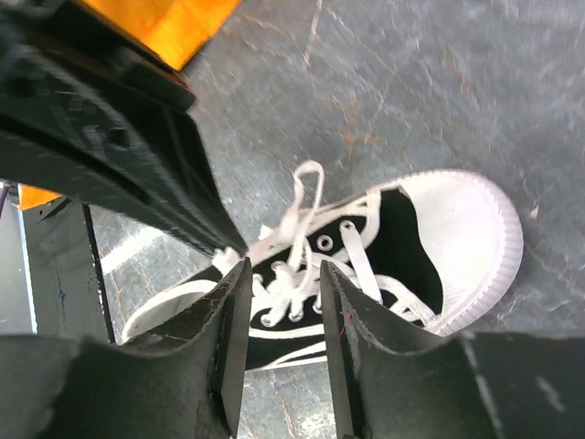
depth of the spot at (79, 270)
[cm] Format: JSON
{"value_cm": 40}
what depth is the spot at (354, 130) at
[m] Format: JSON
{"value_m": 0.27}
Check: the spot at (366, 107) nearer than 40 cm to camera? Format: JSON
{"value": true}
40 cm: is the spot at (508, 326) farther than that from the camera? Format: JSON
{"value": false}
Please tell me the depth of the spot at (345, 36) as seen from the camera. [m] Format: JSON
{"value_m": 0.29}
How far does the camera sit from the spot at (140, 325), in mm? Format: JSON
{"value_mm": 231}
